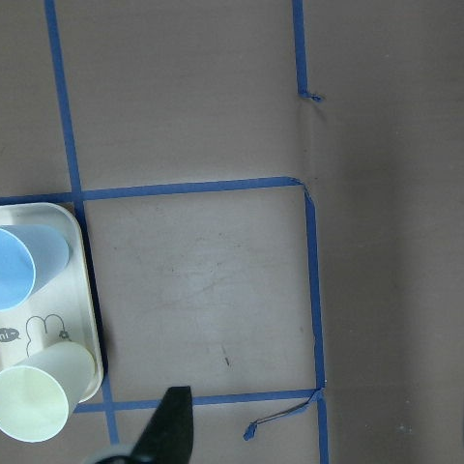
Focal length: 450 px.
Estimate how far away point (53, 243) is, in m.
0.438
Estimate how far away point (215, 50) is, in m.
0.441
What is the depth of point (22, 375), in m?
0.461
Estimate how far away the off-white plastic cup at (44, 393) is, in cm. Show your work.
Actual size ≈ 7.2 cm
Opposite edges: (27, 359), (62, 427)
Apparent size = √((62 - 27)² + (427 - 359)²) = 76 px
Depth = focal length · actual size / apparent size = 450 · 7.2 / 76 = 42.6 cm
